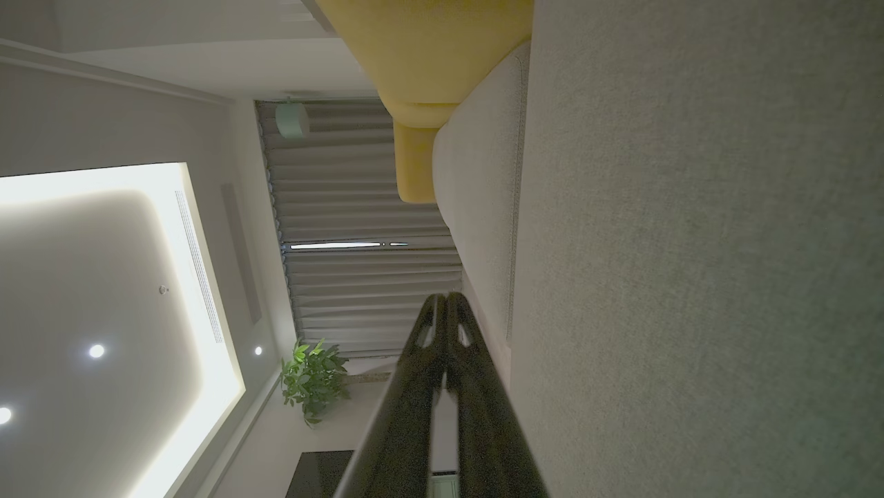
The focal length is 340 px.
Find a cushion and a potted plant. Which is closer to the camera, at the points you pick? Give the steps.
Cushion: pixel (691, 242), depth ≈ 13.9 cm
Potted plant: pixel (311, 377), depth ≈ 325.4 cm
Comparison: 13.9 < 325.4
Answer: cushion
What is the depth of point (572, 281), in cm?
24.2
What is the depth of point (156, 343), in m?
2.458
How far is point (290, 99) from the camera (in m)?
3.160
